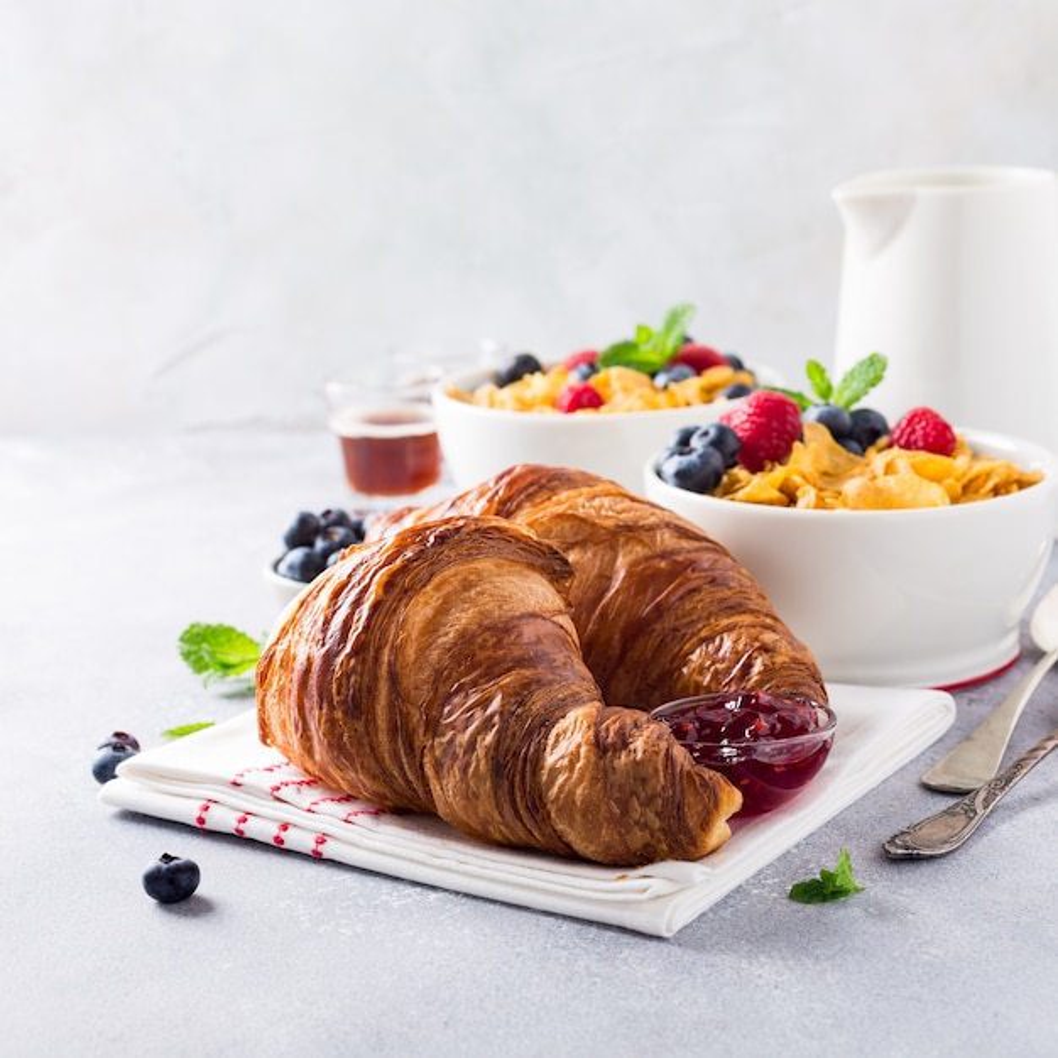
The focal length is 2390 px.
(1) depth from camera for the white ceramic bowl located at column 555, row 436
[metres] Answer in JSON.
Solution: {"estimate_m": 0.906}
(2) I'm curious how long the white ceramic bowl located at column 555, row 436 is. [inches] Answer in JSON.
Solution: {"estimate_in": 5.0}
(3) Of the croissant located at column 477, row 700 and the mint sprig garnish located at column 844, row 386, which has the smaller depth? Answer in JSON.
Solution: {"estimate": "croissant"}
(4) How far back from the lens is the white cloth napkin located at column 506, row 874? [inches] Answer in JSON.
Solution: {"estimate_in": 24.9}
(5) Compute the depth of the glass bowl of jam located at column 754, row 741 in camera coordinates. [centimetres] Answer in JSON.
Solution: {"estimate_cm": 65.0}
